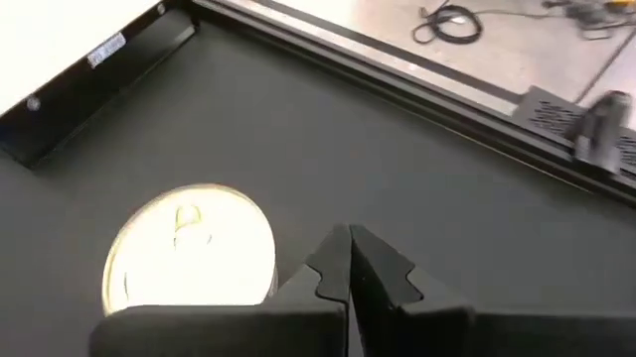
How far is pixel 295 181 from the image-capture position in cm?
23.8

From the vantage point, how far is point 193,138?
0.846 ft

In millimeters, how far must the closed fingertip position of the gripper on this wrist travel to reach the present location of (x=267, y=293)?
69

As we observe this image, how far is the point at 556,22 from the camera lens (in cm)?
162.7

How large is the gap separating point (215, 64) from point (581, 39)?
1.968 m

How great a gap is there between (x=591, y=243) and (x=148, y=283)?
0.274m

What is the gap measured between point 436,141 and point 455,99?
0.121ft

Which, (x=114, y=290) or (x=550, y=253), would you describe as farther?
(x=550, y=253)

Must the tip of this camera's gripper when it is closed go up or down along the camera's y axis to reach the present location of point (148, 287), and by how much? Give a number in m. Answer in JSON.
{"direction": "down", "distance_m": 0.033}

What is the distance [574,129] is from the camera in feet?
0.828

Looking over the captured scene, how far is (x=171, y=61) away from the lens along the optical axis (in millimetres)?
304

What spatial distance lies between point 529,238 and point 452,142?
8.8 centimetres

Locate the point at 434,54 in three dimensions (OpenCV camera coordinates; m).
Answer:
(0.546, -0.593, 1.494)

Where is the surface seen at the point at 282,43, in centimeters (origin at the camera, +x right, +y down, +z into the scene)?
(-3.3, -13.0, 30.2)

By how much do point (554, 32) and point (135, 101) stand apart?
198.6 centimetres

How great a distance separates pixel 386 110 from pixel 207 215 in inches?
6.86

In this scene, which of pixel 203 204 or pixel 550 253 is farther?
pixel 550 253

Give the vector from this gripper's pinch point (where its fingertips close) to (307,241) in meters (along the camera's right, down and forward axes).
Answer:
(-0.017, 0.022, 0.106)

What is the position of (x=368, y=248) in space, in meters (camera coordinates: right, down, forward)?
(0.013, 0.018, 0.084)

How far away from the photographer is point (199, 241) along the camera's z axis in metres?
0.166

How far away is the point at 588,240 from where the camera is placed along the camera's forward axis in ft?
0.710

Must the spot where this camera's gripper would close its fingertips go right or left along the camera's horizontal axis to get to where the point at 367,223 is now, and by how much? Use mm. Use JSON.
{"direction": "right", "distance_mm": 23}

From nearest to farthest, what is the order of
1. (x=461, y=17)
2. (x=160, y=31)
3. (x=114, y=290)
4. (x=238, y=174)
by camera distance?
(x=114, y=290) < (x=238, y=174) < (x=160, y=31) < (x=461, y=17)

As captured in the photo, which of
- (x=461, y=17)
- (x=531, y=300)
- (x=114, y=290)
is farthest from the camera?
(x=461, y=17)

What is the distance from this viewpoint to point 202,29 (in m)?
0.330

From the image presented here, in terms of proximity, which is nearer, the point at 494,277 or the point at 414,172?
the point at 494,277

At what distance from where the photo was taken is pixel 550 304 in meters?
0.195
